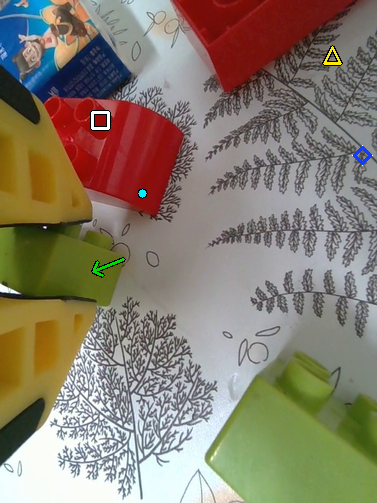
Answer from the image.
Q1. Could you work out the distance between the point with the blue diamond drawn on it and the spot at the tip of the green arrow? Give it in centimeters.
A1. I get 8.7 centimeters.

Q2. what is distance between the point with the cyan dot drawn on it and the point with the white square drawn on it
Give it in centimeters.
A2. 2.7 centimeters or so.

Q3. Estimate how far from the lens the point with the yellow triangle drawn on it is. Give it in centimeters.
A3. It's roughly 9.5 centimeters from the lens.

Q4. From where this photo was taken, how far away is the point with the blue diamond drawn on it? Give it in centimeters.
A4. It's roughly 8.5 centimeters from the lens.

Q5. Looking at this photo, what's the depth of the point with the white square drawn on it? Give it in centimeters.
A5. It's roughly 9.9 centimeters from the lens.

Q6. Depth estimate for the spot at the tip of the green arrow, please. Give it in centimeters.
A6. Roughly 9.8 centimeters.

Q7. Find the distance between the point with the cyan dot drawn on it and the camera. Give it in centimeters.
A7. Its depth is about 10.3 centimeters.

